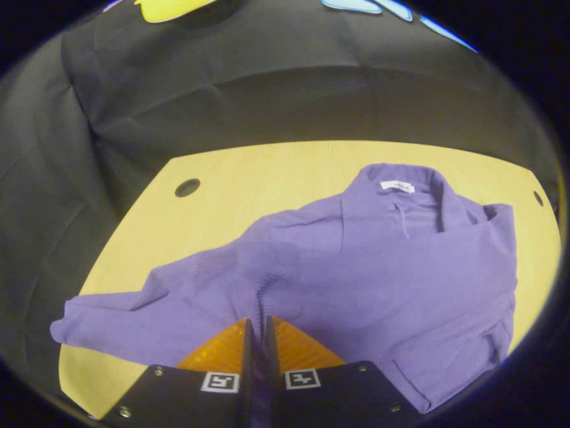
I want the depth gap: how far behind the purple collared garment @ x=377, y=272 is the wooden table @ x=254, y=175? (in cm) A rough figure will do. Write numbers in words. eighteen centimetres
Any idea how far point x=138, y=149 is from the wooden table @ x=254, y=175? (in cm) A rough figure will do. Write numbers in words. forty-three centimetres
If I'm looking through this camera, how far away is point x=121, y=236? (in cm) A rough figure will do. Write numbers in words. thirty-two centimetres
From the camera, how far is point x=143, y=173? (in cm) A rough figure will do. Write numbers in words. fifty-nine centimetres
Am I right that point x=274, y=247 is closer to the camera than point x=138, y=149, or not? yes
